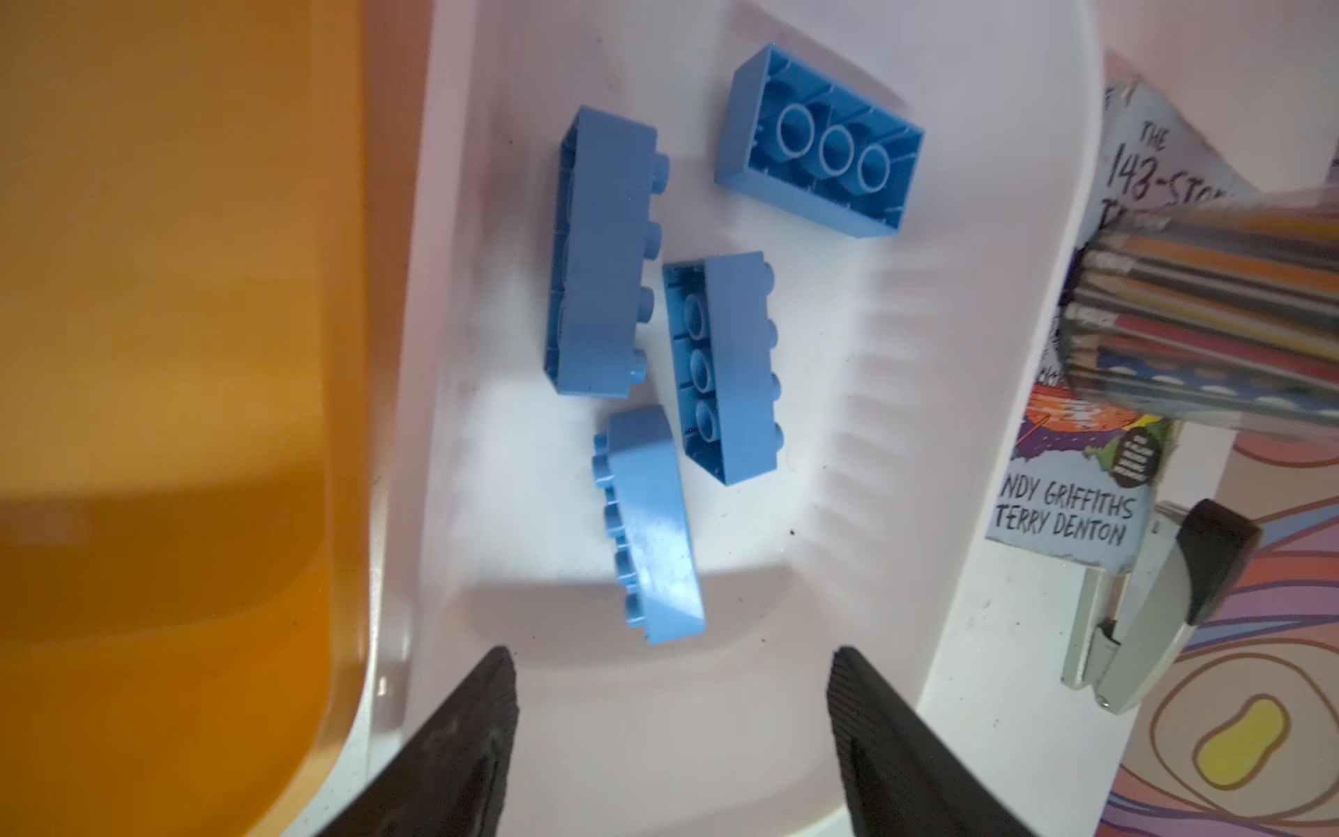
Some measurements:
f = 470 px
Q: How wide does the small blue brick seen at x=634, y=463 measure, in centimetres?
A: 2.4 centimetres
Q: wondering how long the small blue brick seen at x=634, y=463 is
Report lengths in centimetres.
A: 7.0 centimetres
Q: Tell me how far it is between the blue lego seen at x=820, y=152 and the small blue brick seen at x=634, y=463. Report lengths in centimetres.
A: 10.4 centimetres
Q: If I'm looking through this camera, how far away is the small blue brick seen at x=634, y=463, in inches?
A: 5.4 inches
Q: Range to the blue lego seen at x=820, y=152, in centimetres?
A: 14.2 centimetres
